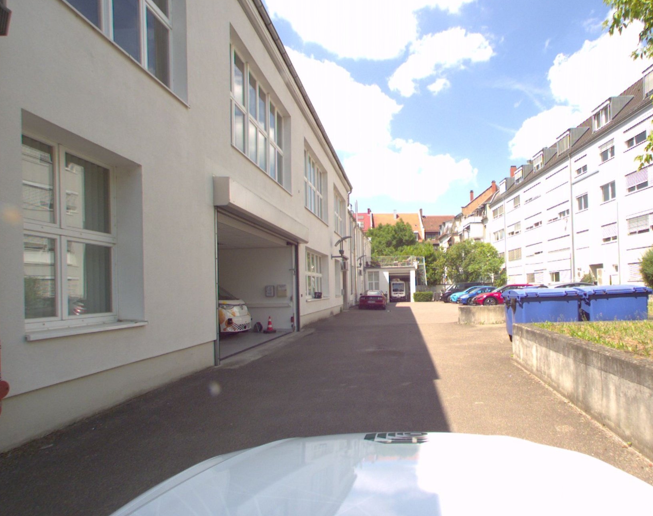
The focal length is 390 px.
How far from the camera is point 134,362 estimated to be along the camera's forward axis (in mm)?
5950

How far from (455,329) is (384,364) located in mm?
5928

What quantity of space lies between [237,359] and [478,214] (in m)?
55.6

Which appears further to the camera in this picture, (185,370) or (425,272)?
(425,272)

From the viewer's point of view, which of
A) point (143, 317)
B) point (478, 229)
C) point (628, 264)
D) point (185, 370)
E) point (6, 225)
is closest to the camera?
point (6, 225)

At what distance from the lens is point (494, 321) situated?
13.3 metres

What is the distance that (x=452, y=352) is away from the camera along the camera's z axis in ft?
26.1

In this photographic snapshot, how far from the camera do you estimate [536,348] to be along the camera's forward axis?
5.34 metres

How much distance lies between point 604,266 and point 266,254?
1022 inches

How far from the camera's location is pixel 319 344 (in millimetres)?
10530

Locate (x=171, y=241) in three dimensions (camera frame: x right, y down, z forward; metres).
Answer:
(-2.47, -0.25, 6.96)

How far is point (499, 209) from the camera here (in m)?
49.4

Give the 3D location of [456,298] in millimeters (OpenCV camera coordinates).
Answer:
(11574, 3509, 32524)

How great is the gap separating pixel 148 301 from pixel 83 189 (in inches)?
70.2

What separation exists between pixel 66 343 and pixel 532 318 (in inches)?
278

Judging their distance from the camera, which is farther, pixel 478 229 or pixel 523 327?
pixel 478 229

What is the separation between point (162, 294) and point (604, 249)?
102ft

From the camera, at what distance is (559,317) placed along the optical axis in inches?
263

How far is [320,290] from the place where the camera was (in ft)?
66.0

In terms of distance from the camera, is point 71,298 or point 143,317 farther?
point 143,317

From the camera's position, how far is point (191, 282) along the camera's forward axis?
751 centimetres

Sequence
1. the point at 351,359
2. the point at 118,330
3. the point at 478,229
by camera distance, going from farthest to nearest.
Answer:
1. the point at 478,229
2. the point at 351,359
3. the point at 118,330

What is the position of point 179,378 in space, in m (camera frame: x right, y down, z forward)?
(-2.41, 2.03, 6.94)
